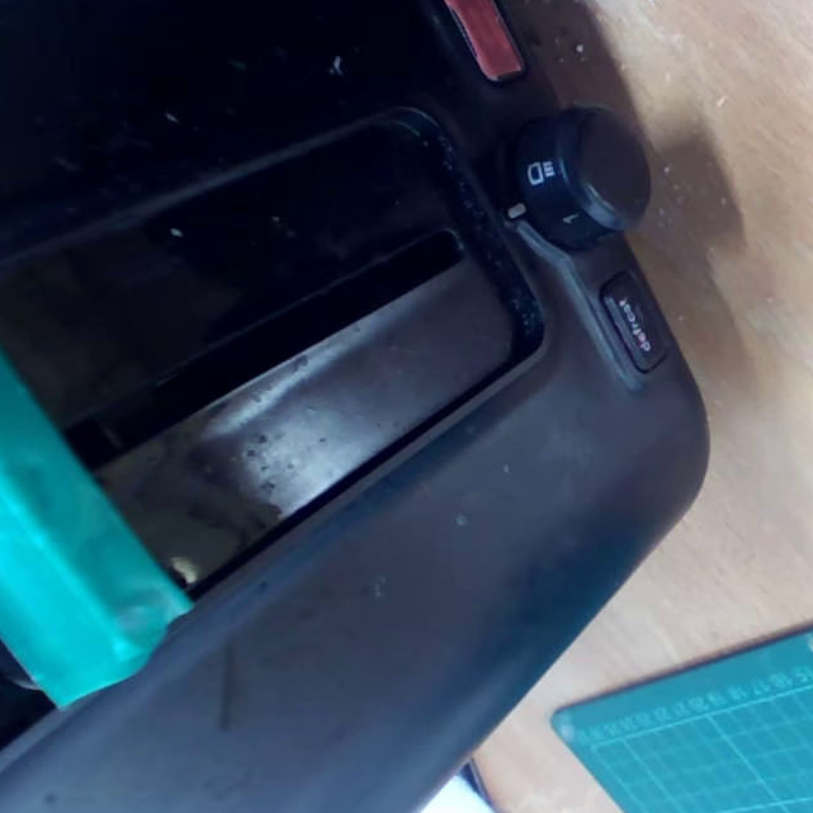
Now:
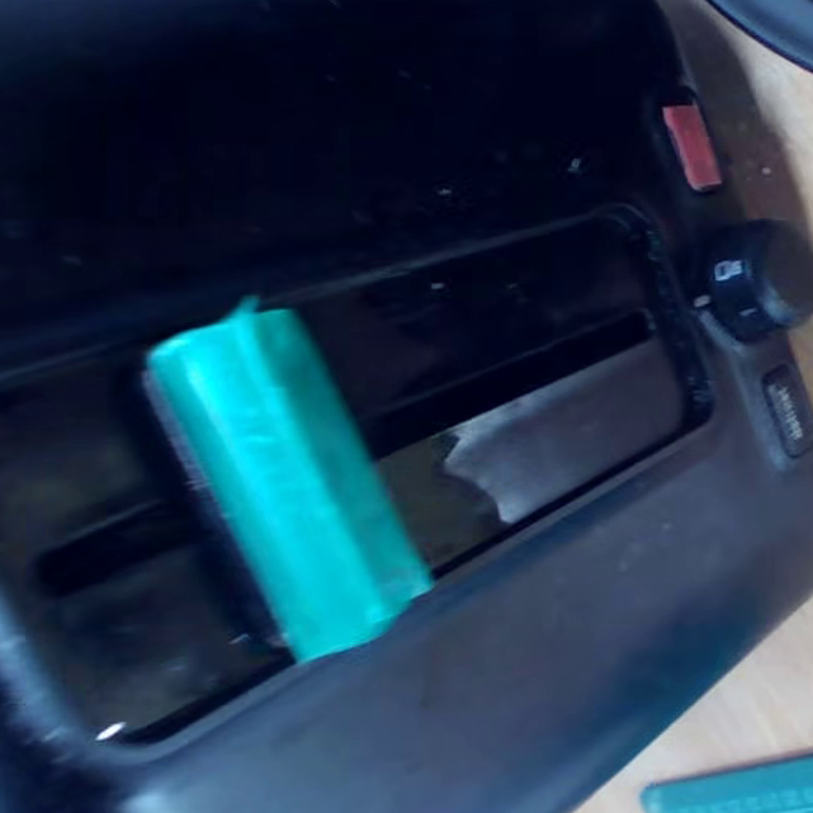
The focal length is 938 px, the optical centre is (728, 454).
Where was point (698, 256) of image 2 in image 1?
[504, 160]
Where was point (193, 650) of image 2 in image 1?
out of view
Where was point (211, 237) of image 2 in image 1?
out of view
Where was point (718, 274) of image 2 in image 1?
[531, 178]
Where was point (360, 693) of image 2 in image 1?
[154, 718]
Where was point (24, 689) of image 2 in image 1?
out of view
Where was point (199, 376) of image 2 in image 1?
out of view
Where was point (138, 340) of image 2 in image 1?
out of view
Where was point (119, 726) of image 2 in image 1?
out of view
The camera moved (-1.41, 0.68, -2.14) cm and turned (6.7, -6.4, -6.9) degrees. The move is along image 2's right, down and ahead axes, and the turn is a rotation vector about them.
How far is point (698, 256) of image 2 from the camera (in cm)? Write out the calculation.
Same point in image 1: (504, 160)
Lens distortion: small
Without the rotation = (504, 160) rotated by (-6.7, 6.4, 6.9) degrees = (646, 263)
Disparity in x = 646 − 698 = -52 px
Pixels from centre = 646 − 728 = -82 px
Depth = (focal length × move right − pixels from centre × move ahead) ÷ disparity = (938 × (-1.41) − (-82) × (-2.14)) ÷ (-52) = (-1322.58 − 175.48) ÷ (-52) = -1498.06 ÷ (-52) = 28.8 cm
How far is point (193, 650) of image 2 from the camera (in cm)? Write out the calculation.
Same point in image 1: out of view, so can't triangulate
Depth by eye ≈ 17.6 cm
